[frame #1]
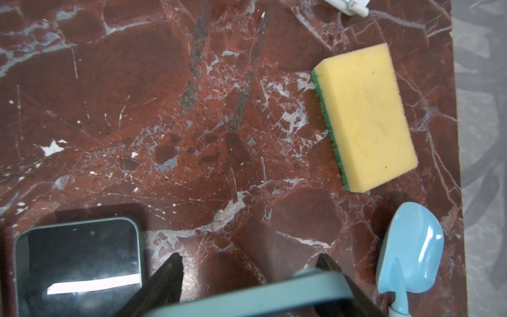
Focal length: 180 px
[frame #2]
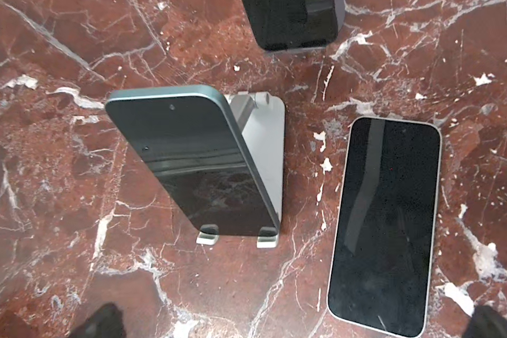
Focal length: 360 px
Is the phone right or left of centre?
right
